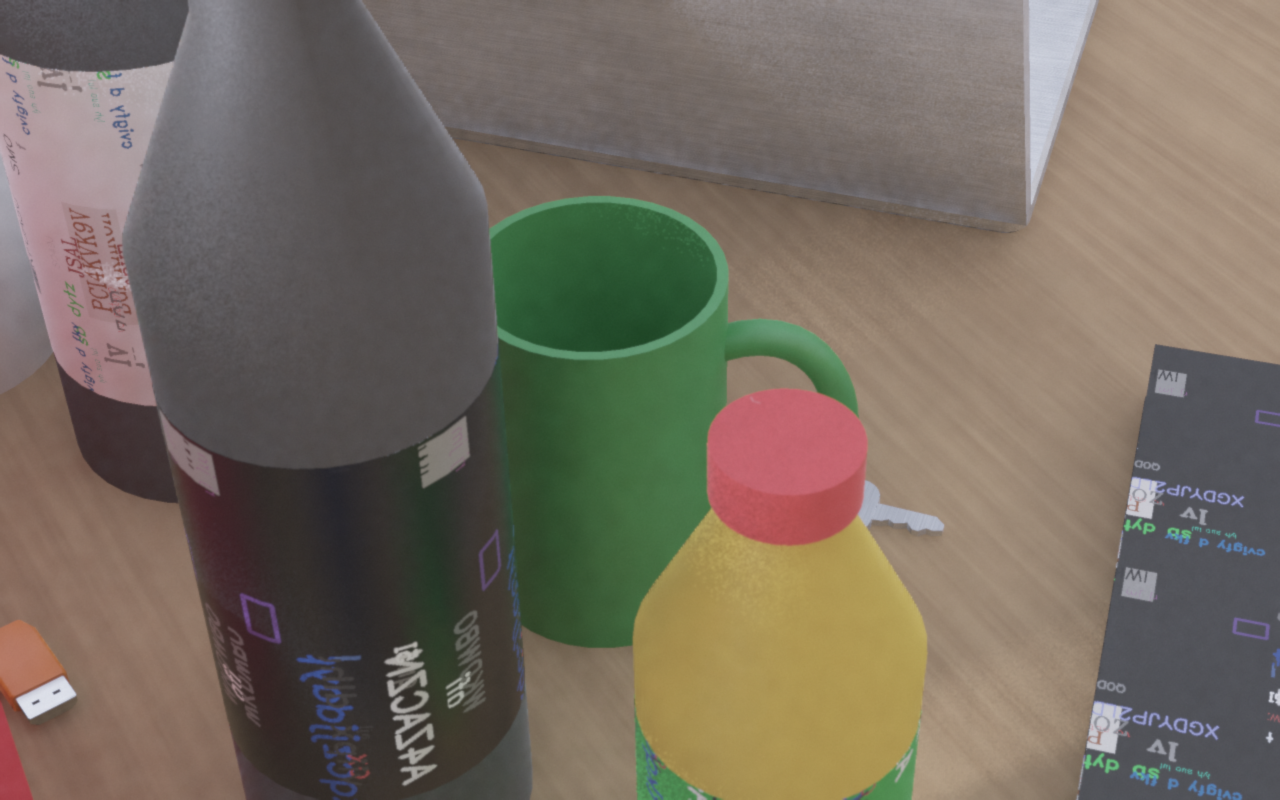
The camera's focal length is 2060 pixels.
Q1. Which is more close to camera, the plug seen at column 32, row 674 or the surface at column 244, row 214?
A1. the surface at column 244, row 214

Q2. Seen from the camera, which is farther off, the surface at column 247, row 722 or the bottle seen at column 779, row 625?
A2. the surface at column 247, row 722

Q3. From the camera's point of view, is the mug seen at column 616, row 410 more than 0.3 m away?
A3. yes

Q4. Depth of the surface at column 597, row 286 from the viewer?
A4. roughly 0.588 m

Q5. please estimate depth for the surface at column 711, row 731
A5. roughly 0.402 m

